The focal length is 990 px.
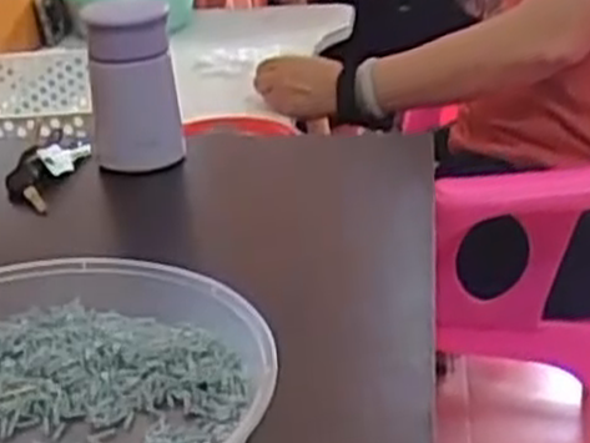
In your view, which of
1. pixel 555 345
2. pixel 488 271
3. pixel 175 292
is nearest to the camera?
pixel 175 292

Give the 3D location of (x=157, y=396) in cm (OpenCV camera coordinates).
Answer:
(-7.1, 9.0, 50.2)

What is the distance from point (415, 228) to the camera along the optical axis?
0.677 metres

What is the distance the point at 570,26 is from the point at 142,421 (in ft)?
2.756

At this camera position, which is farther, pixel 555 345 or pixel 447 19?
pixel 447 19

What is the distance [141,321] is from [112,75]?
0.905 feet

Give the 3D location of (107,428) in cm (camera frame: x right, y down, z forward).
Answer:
(-9.3, 10.3, 48.1)

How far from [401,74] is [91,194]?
500mm

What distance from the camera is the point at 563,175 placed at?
1.047 meters

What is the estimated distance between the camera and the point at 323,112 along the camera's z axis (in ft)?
4.089

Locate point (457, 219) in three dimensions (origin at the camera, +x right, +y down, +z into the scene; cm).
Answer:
(16.9, -0.2, 105.7)

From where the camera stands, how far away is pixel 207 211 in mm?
752

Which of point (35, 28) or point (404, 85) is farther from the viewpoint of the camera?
point (35, 28)

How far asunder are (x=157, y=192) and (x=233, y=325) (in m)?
0.299

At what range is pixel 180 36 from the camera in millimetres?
1673

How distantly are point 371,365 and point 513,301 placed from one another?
67.1 cm

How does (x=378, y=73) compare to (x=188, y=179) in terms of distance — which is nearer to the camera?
(x=188, y=179)

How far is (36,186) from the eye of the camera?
0.770 m

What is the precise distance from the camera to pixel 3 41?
5.517ft

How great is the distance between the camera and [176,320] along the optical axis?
0.558 metres

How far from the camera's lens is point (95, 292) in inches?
22.63

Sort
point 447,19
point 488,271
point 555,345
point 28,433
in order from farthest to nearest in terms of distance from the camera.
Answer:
point 447,19 → point 555,345 → point 488,271 → point 28,433

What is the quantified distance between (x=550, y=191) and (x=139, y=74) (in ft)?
1.579
